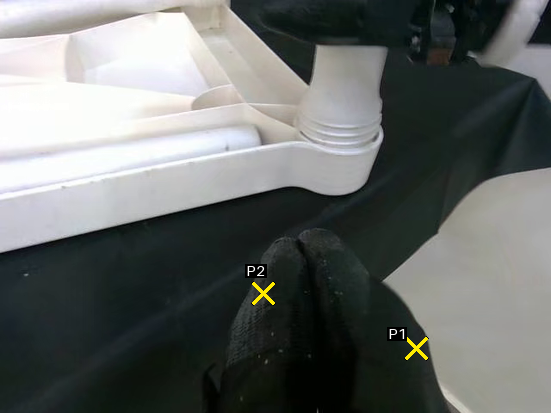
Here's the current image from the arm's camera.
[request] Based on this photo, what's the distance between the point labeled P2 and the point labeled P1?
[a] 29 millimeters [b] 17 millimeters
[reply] [a] 29 millimeters
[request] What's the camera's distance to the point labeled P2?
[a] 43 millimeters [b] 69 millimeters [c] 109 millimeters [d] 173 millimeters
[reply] [b] 69 millimeters
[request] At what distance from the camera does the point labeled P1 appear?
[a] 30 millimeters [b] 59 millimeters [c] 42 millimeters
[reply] [b] 59 millimeters
